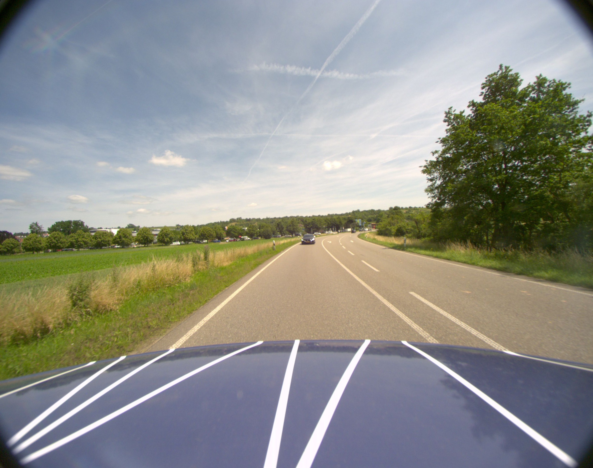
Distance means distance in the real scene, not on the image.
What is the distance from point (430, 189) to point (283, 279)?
2084 cm

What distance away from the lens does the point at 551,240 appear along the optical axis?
13178mm

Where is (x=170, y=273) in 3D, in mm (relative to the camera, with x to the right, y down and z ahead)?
(-3989, 1167, 6539)

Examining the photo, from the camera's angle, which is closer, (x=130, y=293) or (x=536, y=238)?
(x=130, y=293)

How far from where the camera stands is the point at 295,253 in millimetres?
17120

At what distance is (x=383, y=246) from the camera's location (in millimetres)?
21190

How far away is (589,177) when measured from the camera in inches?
443

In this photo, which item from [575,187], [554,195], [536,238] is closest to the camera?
[575,187]

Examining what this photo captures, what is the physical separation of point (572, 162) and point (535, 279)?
15.1 m

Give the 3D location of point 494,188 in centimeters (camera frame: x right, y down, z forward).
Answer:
(1351, -331, 1431)

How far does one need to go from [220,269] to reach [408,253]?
12631 millimetres

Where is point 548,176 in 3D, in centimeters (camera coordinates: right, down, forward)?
(1586, -378, 1316)

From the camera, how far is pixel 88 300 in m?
4.09

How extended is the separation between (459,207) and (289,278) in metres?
16.1

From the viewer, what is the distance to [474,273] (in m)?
7.67

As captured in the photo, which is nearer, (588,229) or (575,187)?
(588,229)

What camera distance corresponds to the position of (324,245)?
26.1 metres

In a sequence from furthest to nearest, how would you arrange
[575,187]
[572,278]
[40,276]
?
[40,276] > [575,187] > [572,278]

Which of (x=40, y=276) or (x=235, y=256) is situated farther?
(x=40, y=276)

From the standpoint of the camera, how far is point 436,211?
16.6m

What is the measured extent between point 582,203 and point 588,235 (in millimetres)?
2993

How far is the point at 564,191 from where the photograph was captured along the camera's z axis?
13.2m

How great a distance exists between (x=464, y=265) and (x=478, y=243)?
1265 centimetres
